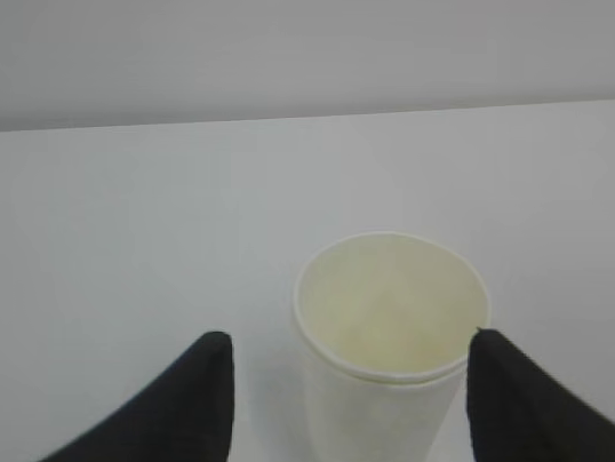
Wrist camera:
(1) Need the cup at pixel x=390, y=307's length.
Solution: roughly 0.098 meters
